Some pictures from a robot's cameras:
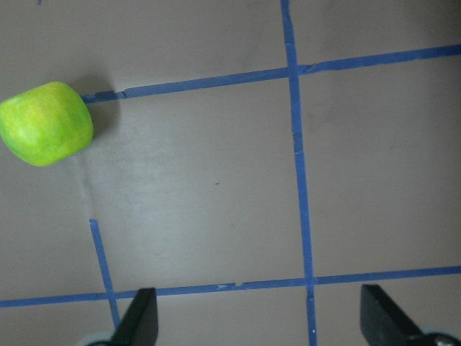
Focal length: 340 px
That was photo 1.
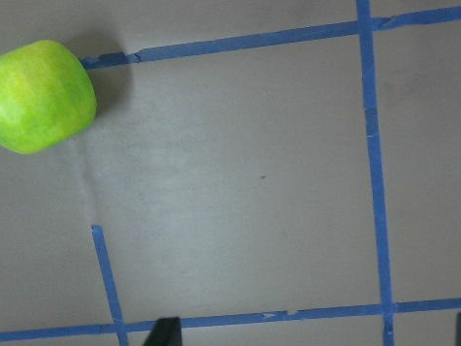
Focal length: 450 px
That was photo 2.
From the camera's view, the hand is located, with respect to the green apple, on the right.
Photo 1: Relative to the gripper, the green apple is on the left.
